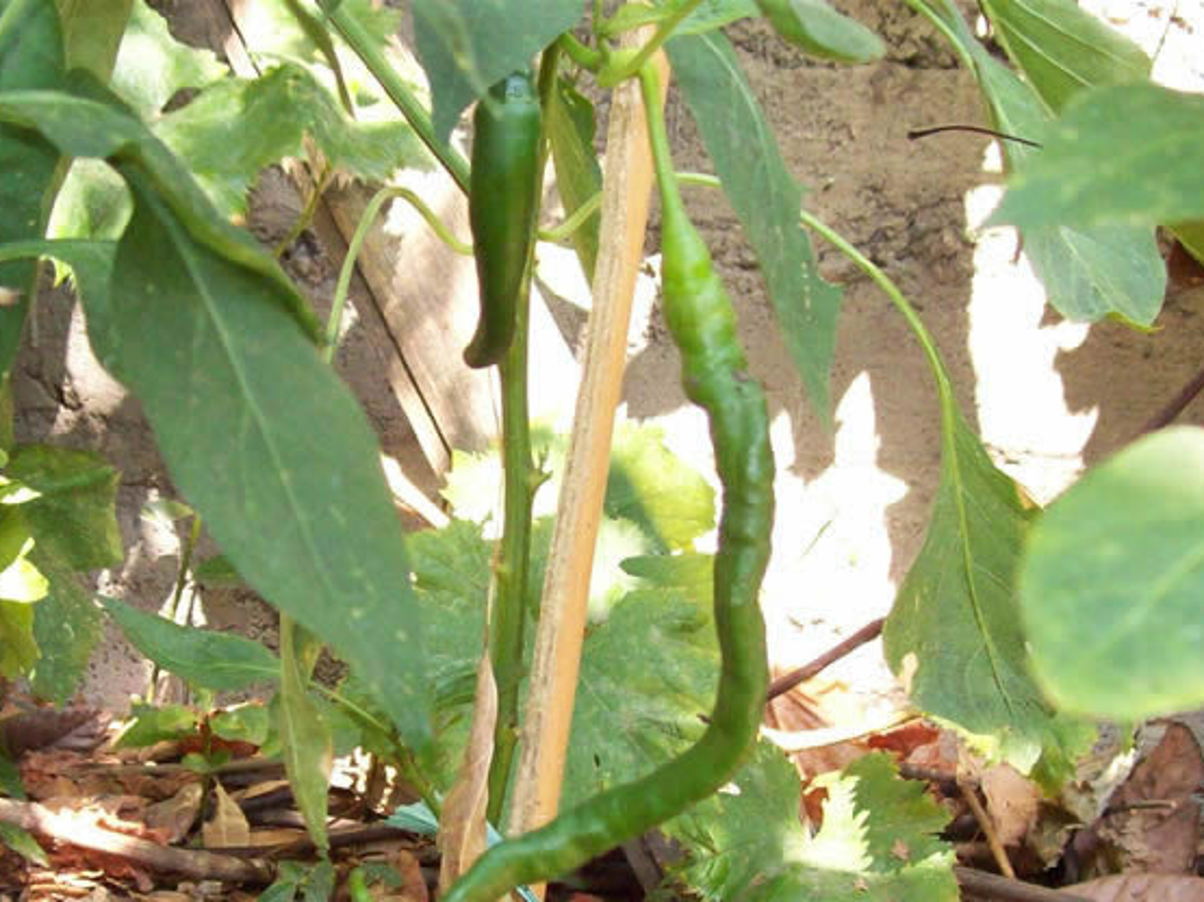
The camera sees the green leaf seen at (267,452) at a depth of 45 cm.
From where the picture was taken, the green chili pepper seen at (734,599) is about 49 cm away.
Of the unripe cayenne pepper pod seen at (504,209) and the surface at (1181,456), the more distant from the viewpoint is the unripe cayenne pepper pod seen at (504,209).
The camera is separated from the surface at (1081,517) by 33 cm.
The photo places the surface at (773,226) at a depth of 54 cm.
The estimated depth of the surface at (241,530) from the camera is 44 cm.
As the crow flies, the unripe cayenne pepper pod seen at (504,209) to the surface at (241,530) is 13 cm.
